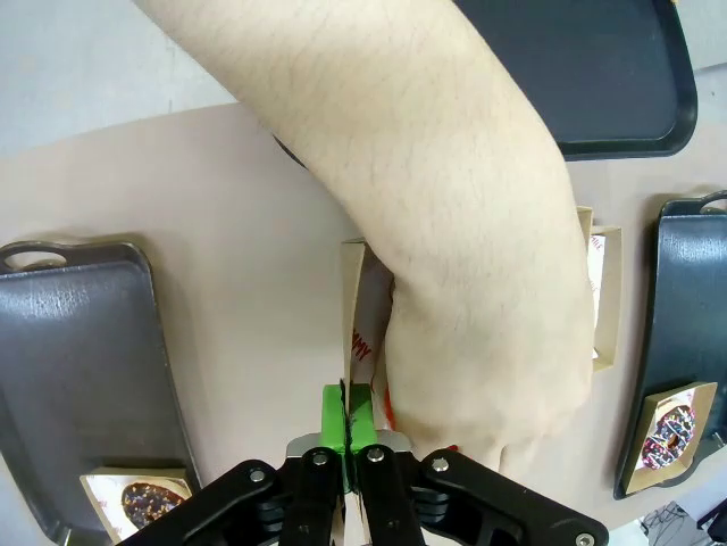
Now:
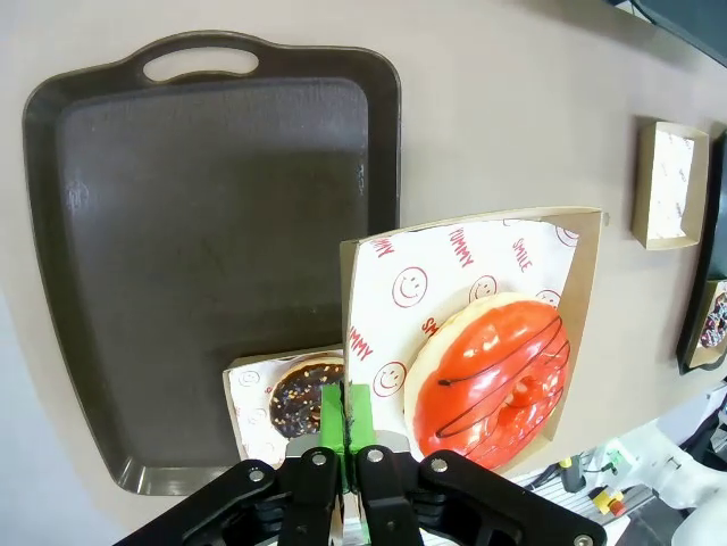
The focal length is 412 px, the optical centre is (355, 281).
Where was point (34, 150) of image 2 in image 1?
out of view
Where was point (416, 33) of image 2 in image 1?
[182, 204]
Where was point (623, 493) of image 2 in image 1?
out of view
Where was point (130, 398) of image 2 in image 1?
[45, 480]
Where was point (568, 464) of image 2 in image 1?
out of view
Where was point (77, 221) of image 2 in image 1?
out of view
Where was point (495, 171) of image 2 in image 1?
[283, 326]
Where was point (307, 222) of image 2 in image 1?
[123, 376]
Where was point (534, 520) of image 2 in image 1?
on the gripper
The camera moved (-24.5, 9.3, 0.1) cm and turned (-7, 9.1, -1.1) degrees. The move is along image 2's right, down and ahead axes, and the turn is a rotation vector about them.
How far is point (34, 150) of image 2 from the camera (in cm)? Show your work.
In image 1: out of view, so can't triangulate
Depth ≈ 23.3 cm
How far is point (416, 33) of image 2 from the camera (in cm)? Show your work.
In image 1: (182, 204)
Lens distortion: too large to triangulate
Depth ≈ 29.1 cm
